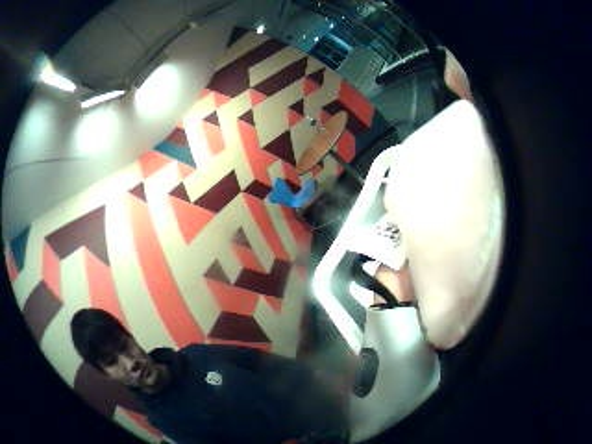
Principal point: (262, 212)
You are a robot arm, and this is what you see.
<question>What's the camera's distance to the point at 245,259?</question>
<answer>Relative to the camera, the point at 245,259 sits at a depth of 151.7 centimeters.</answer>
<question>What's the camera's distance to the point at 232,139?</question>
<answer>Relative to the camera, the point at 232,139 sits at a depth of 226.5 centimeters.</answer>
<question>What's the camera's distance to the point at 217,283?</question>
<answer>Relative to the camera, the point at 217,283 sits at a depth of 116.1 centimeters.</answer>
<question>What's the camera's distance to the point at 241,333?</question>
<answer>Relative to the camera, the point at 241,333 sits at a depth of 92.7 centimeters.</answer>
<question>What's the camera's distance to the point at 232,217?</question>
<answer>Relative to the camera, the point at 232,217 sits at a depth of 179.5 centimeters.</answer>
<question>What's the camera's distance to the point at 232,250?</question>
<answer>Relative to the camera, the point at 232,250 sits at a depth of 150.3 centimeters.</answer>
